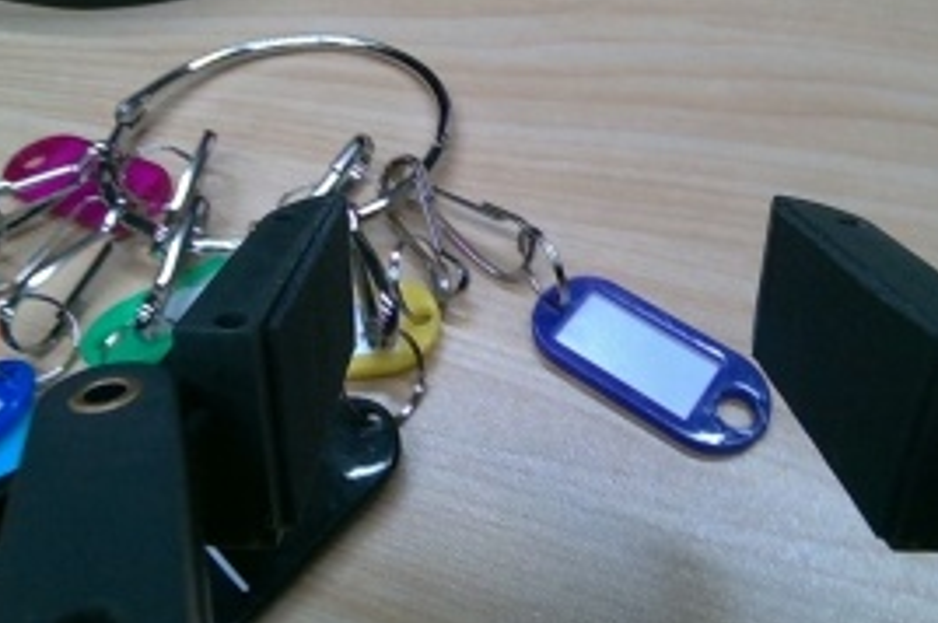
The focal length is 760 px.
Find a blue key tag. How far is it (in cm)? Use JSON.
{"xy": [659, 369], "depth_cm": 14.1}
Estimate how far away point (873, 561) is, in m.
0.119
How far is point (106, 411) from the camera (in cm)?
6.4
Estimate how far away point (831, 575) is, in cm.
11.8
